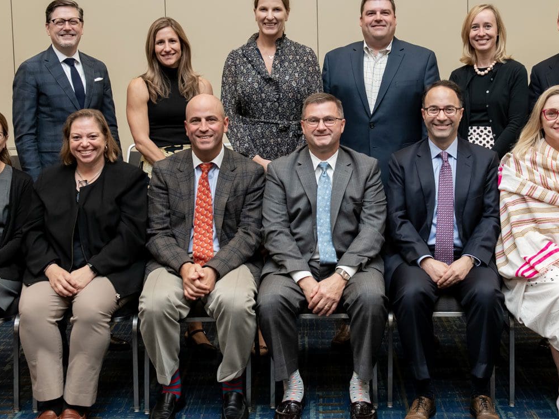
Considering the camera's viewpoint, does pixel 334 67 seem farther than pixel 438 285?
Yes

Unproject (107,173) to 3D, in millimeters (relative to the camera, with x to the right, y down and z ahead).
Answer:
(-733, -156, 2891)

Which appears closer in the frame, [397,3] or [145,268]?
[145,268]

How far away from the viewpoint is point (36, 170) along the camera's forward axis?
332cm

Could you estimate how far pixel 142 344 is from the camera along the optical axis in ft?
11.5

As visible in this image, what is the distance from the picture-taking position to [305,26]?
18.7 ft

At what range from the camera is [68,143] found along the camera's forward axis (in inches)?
115

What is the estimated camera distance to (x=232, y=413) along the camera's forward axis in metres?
2.59

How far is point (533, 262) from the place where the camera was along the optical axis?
8.55 feet

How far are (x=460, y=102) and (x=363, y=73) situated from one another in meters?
0.60

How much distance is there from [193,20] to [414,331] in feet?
13.2

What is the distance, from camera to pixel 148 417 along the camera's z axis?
8.84ft

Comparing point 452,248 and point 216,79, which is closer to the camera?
point 452,248

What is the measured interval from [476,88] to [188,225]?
5.13 ft

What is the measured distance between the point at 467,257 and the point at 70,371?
1.64m

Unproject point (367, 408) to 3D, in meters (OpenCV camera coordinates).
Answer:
(0.34, 0.77, 2.56)

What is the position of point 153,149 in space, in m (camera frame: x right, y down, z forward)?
(-0.61, -0.29, 3.30)

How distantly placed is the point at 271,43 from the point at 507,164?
128 cm

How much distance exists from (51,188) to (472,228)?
1.82 meters

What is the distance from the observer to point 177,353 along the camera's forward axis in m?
2.67

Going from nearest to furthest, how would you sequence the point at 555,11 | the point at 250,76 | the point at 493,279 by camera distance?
the point at 493,279 < the point at 250,76 < the point at 555,11

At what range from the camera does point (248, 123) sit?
3250 mm

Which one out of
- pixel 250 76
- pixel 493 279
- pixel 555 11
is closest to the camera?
pixel 493 279
